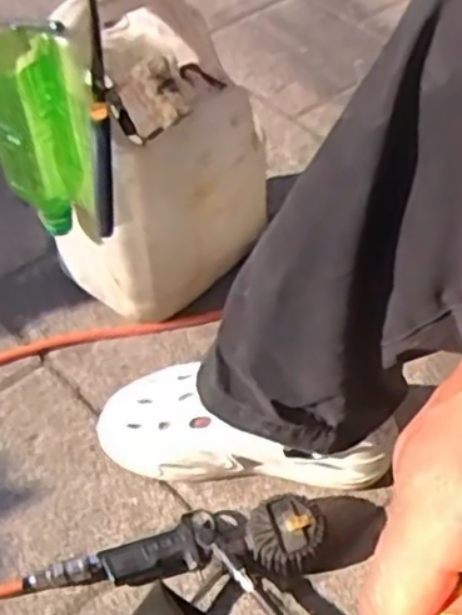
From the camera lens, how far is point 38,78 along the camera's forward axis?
667mm

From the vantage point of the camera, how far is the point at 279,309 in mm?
534

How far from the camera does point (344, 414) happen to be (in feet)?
1.967

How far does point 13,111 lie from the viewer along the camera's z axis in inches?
26.93

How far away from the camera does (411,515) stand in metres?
0.209

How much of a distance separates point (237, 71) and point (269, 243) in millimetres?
740

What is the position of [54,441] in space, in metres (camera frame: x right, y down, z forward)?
(-0.170, 0.132, 0.781)

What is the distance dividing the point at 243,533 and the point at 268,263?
275mm

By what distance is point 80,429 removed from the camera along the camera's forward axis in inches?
30.88

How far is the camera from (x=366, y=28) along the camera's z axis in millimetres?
1320

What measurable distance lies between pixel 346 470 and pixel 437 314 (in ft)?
0.825

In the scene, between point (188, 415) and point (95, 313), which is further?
point (95, 313)

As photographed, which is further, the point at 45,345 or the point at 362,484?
the point at 45,345

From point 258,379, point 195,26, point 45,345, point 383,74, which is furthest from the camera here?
point 45,345

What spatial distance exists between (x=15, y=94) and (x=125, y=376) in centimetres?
29.1

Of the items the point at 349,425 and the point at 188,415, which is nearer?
the point at 349,425

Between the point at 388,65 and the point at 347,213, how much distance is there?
0.273ft

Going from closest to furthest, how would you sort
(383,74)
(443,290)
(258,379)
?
1. (383,74)
2. (443,290)
3. (258,379)

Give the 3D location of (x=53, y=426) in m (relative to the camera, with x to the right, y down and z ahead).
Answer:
(-0.175, 0.120, 0.798)

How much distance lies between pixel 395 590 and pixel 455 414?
0.171 ft

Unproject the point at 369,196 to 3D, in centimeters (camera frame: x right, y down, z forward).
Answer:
(7.7, -6.0, 44.2)

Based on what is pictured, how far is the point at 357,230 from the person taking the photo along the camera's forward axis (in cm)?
45.8

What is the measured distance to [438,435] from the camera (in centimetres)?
21.0
